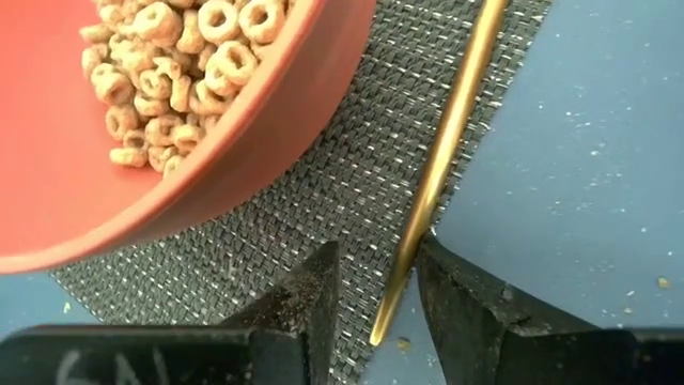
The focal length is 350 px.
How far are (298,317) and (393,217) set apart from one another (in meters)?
0.064

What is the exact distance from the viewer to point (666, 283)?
0.091 meters

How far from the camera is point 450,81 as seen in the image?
0.376ft

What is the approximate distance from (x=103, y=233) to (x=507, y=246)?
10.4cm

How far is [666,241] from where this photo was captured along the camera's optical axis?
9.1 centimetres

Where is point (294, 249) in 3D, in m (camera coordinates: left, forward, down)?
(0.018, 0.129, 0.021)

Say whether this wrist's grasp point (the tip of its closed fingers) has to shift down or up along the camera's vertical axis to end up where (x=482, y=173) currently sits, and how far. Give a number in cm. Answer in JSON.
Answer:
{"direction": "up", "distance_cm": 2.5}

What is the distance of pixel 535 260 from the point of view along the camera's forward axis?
0.102 meters

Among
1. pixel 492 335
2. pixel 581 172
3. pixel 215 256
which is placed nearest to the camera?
pixel 492 335

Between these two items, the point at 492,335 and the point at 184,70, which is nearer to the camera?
the point at 492,335

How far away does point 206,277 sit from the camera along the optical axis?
0.470 ft

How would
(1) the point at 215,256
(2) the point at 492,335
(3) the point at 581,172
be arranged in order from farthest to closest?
(1) the point at 215,256, (3) the point at 581,172, (2) the point at 492,335

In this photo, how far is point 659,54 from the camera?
9.5cm

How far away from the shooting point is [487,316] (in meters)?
0.062

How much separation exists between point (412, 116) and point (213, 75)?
66mm

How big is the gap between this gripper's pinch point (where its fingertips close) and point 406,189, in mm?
24

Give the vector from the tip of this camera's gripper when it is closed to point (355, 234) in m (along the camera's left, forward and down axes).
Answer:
(0.006, 0.012, -0.004)

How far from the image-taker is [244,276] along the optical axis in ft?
0.446

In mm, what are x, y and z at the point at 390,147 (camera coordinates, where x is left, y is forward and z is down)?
(-16, 120, -16)

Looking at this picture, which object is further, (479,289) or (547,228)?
(547,228)

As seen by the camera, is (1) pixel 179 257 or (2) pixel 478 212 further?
(1) pixel 179 257

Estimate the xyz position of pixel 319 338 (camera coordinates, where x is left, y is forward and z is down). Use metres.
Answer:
(0.005, 0.069, 0.029)

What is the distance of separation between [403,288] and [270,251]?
2.04 inches

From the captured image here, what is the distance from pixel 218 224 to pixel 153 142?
40 mm

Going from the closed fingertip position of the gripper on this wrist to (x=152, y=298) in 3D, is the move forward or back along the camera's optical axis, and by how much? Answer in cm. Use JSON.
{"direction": "forward", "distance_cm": 4.2}

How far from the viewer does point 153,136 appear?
0.397 feet

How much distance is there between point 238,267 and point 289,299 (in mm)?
78
